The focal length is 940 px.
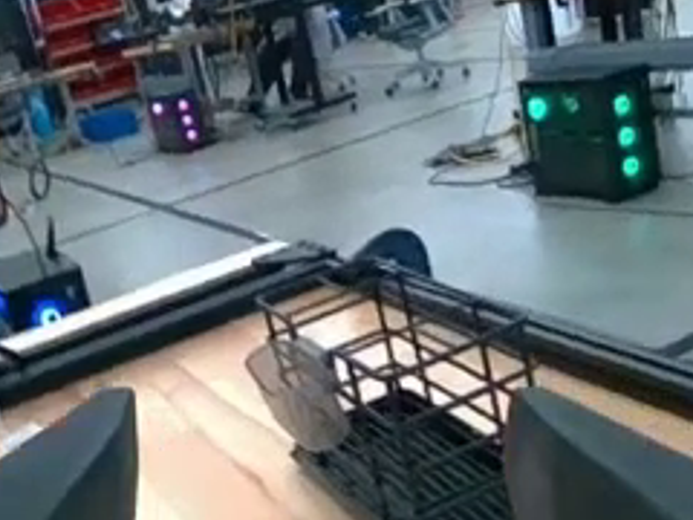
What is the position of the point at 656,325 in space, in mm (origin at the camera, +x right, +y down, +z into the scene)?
(807, 172, 2557)

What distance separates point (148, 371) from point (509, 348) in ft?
0.93

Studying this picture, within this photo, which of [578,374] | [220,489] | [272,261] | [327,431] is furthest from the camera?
[272,261]

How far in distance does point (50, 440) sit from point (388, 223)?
3826 millimetres

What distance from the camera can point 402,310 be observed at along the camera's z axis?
2.373 feet

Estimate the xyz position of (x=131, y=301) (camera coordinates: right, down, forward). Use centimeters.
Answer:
(-20.6, 4.0, 87.6)

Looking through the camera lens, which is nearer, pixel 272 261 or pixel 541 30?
pixel 272 261

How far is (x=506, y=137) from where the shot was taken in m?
4.66

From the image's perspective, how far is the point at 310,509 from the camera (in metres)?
0.48

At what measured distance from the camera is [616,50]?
3.55m

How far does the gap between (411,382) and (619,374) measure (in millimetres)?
129

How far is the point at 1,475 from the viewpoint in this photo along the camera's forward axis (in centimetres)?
7.7

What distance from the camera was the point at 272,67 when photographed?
234.86 inches

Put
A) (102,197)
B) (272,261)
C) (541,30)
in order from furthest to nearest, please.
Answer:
1. (102,197)
2. (541,30)
3. (272,261)

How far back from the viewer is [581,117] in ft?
11.76

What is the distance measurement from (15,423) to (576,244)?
9.127 feet

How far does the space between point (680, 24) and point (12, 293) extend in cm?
270.2

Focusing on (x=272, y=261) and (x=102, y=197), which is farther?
(x=102, y=197)

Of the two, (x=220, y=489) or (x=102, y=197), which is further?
(x=102, y=197)

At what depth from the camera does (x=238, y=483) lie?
526 millimetres

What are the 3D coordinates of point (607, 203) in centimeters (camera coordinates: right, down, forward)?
(95.8, -20.8, 359.8)

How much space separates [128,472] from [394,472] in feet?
1.35

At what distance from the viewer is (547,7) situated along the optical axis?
3.74m
